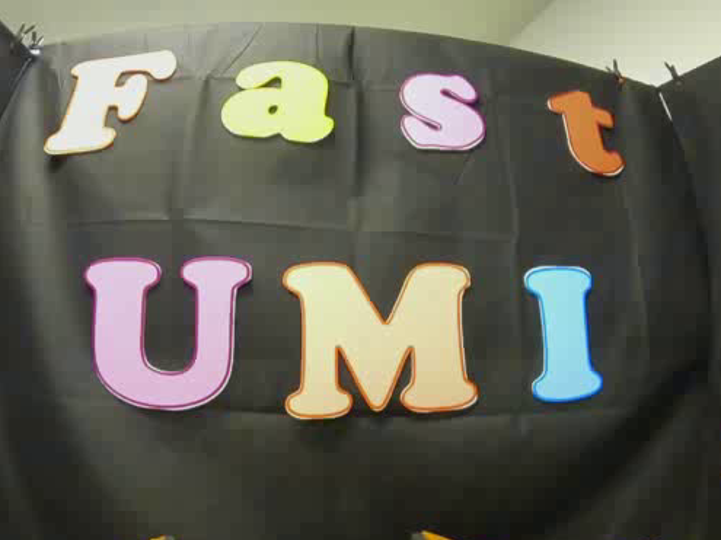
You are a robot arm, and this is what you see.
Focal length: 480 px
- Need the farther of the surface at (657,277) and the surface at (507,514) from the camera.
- The surface at (657,277).
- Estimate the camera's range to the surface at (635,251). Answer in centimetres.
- Approx. 86.6 cm.
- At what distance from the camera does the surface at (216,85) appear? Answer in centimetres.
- Approx. 83.3 cm.
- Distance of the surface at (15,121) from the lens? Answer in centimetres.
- Approx. 75.4 cm.
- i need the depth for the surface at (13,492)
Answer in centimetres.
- Approx. 59.0 cm.
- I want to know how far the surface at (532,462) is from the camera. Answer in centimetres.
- Approx. 73.8 cm.
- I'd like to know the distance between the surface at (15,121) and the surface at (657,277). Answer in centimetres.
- Approx. 142.5 cm.
